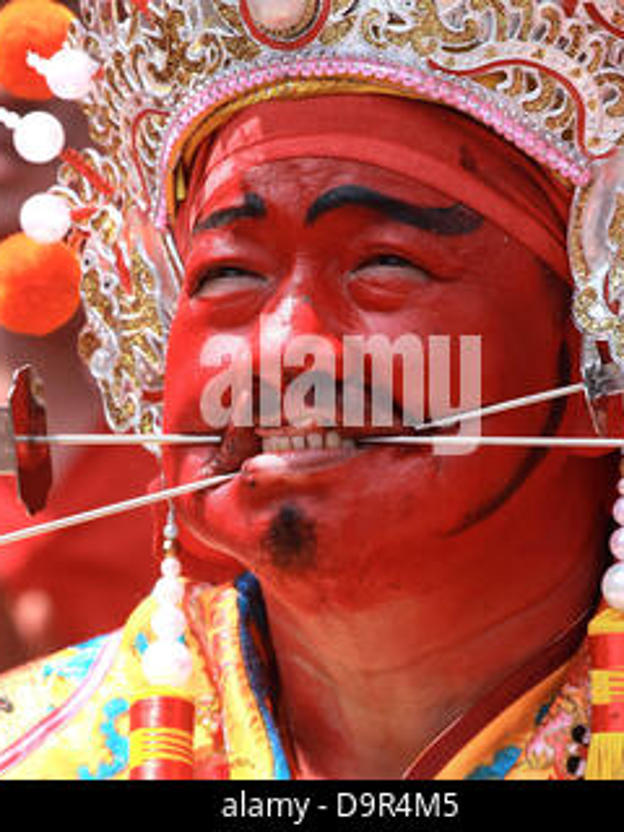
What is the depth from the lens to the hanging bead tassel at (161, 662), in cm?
514.5
